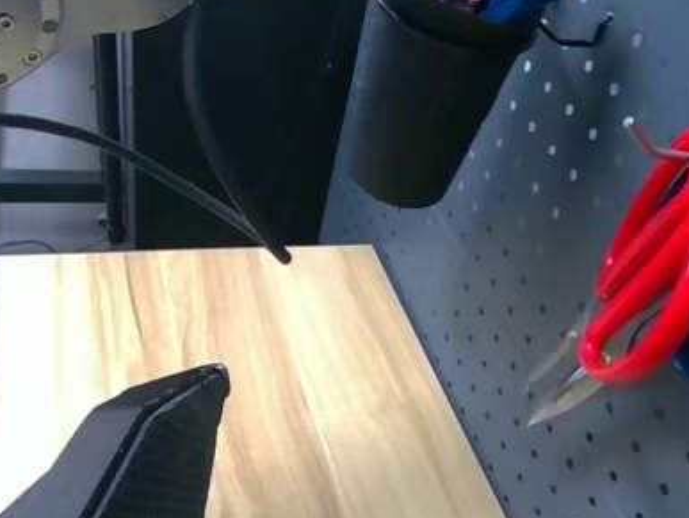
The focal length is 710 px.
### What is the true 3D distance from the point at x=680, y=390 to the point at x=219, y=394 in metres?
That's roughly 0.230 m.

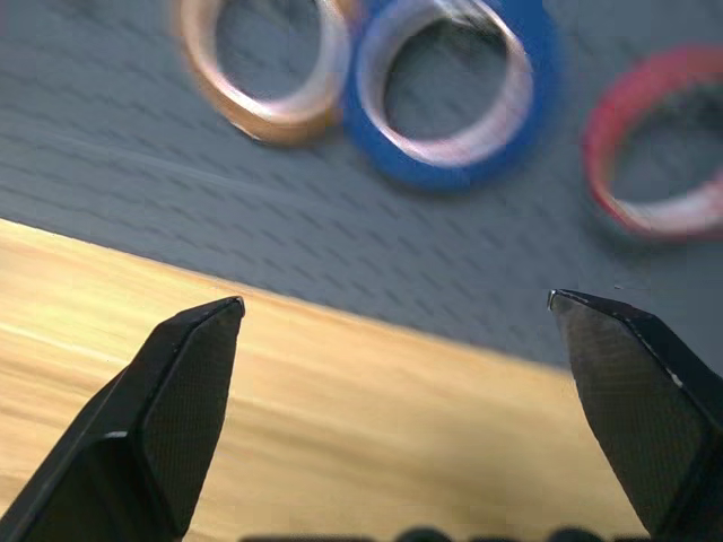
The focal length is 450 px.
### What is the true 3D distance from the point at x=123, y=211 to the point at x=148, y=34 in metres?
That's roughly 0.130 m.

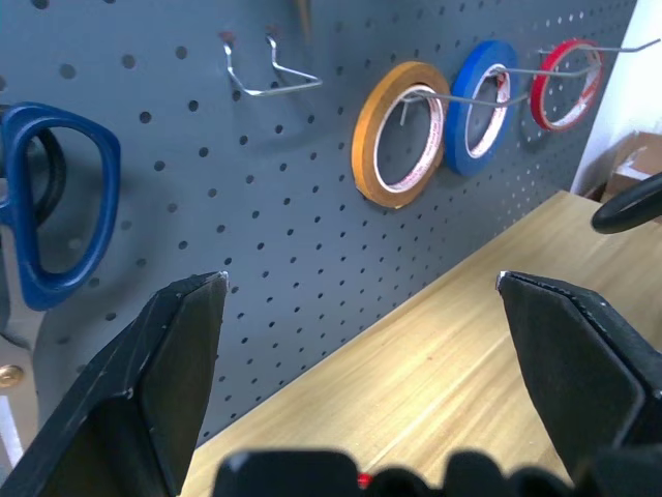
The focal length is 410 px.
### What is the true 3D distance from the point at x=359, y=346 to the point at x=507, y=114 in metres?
That's roughly 0.263 m.

